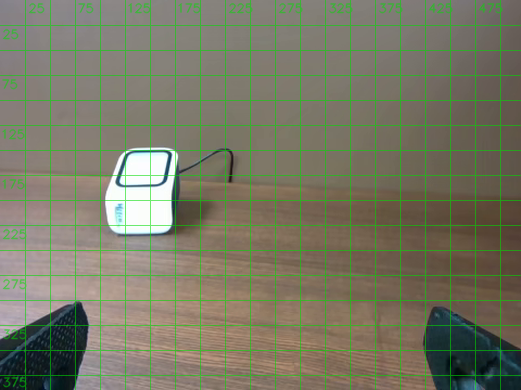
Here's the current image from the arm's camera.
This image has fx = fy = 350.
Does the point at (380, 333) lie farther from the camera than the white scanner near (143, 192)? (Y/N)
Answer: N
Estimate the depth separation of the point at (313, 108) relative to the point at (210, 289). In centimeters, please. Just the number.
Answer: 19.0
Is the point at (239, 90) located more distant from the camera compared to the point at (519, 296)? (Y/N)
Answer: Y
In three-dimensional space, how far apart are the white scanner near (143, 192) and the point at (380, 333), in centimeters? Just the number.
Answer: 33.0
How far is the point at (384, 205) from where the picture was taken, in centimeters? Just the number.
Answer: 57.1
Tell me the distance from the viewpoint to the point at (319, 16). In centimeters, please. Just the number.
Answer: 51.2
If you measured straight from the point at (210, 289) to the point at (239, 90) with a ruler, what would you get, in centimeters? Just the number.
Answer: 33.6
